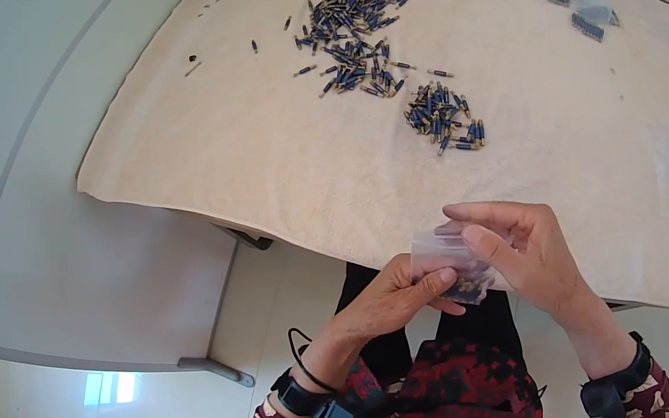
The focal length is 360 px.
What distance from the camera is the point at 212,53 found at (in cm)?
62.7

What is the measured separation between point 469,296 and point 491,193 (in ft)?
0.45

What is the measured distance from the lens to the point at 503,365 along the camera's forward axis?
48.0cm

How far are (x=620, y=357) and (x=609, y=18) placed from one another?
1.945 ft

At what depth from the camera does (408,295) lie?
0.30 meters

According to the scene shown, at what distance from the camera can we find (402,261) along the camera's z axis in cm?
31.4

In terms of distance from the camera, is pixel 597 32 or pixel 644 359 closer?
pixel 644 359

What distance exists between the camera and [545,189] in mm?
386

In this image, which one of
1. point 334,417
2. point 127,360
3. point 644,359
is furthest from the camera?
point 127,360

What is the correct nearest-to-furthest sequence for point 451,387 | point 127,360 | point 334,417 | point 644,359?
point 644,359
point 334,417
point 451,387
point 127,360

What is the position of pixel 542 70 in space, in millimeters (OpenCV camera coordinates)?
(309, -214, 448)

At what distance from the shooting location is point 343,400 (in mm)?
321

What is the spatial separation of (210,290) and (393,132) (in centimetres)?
95.0

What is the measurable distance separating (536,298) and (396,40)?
0.46m

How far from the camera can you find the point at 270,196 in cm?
47.5

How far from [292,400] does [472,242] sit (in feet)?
0.81

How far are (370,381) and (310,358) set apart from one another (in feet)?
0.69

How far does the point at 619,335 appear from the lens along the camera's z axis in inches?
8.57

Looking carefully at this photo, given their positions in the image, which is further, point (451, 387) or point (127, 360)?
point (127, 360)

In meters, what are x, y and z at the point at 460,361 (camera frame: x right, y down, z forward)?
(0.182, 0.233, 0.482)

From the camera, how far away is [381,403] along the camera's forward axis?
1.384 ft

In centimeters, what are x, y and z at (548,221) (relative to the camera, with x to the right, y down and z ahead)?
(15.8, 1.1, 23.2)
